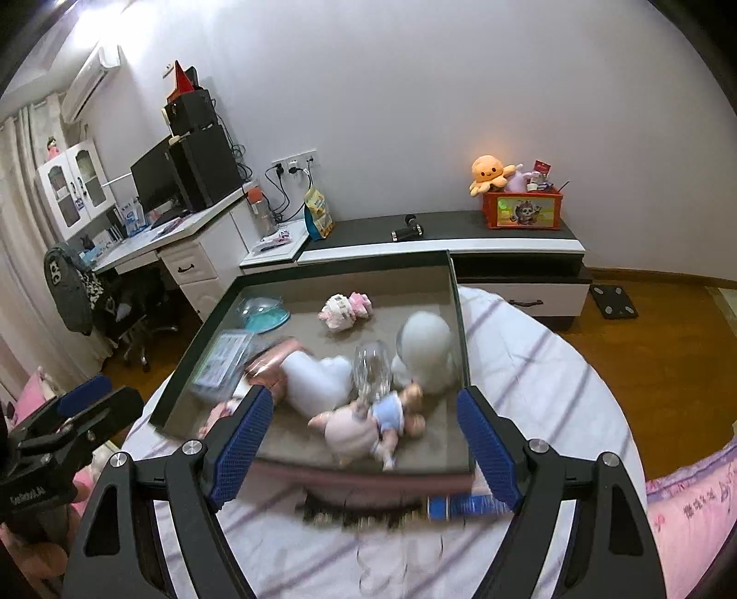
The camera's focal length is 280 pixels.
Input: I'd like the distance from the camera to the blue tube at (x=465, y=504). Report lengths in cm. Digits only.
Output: 15.1
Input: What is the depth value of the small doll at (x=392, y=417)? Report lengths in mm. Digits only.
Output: 198
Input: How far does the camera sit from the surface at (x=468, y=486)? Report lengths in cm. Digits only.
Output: 15.3
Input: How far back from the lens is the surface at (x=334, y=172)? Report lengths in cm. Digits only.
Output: 122.6
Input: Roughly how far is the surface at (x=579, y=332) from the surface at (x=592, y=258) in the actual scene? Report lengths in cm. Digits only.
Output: 50.9
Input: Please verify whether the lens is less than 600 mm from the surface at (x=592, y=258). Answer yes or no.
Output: no
